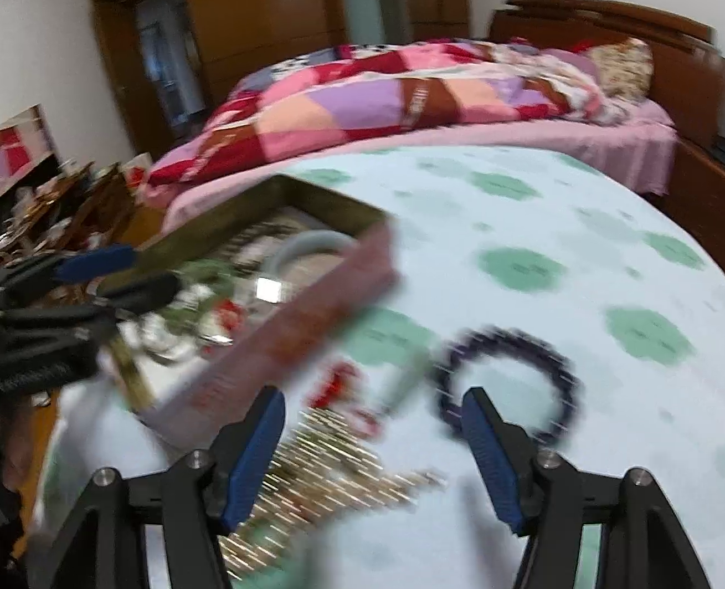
Q1. If I'm looking through this camera, how far away is the spot at pixel (564, 88), in inches? Digits only.
A1. 35.1

Q2. What's the z-distance of the spot at pixel (196, 335) from the camera, in inches? Digits only.
A2. 8.4

Q3. The spot at pixel (546, 136) closer than 20 in to the lens?
A3. Nope

Q4. Which sits in front relative to the camera, the spot at pixel (318, 533) or the spot at pixel (481, 28)?
A4. spot at pixel (318, 533)

Q5. From the camera's point of view, is the spot at pixel (144, 421) or the spot at pixel (163, 148) farther away?
A5. spot at pixel (163, 148)

Q6. Report the point-to-point distance between the spot at pixel (481, 28) and the spot at pixel (144, 421). I need it in inches. Digits only.
A6. 145.1

